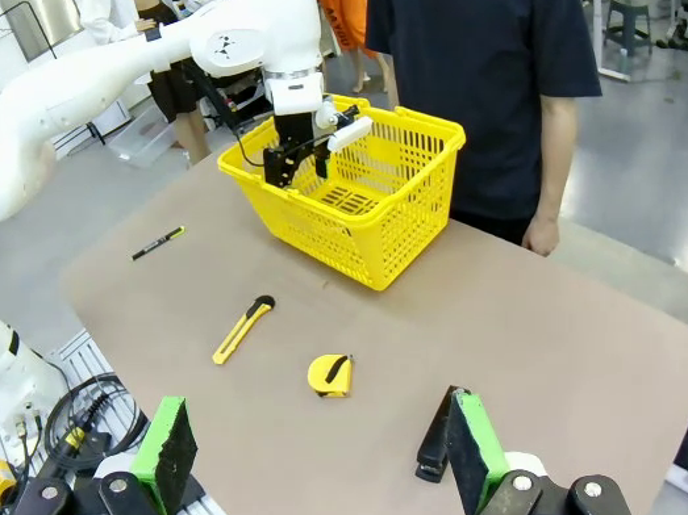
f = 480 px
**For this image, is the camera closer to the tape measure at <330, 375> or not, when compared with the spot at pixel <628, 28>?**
yes

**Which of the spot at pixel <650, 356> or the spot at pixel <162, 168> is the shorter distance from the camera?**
the spot at pixel <650, 356>

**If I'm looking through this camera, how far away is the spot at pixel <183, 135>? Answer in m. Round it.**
around 2.5 m

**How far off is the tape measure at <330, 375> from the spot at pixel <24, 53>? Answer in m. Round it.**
around 4.2 m

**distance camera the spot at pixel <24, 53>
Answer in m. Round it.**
around 3.2 m

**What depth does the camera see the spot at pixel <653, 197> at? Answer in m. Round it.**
around 2.0 m

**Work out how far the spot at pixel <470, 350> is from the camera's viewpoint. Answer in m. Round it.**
around 0.6 m

